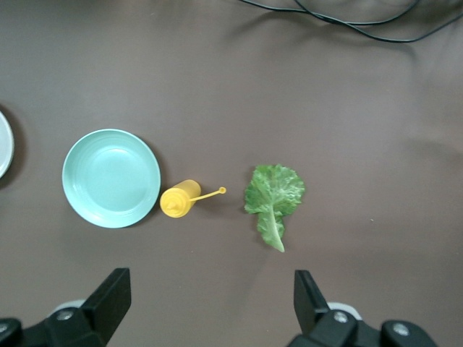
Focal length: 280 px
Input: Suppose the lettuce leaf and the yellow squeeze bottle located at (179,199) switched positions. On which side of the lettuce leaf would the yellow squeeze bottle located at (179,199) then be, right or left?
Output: right
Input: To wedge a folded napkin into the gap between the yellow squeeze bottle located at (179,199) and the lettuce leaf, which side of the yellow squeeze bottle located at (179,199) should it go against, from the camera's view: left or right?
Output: right
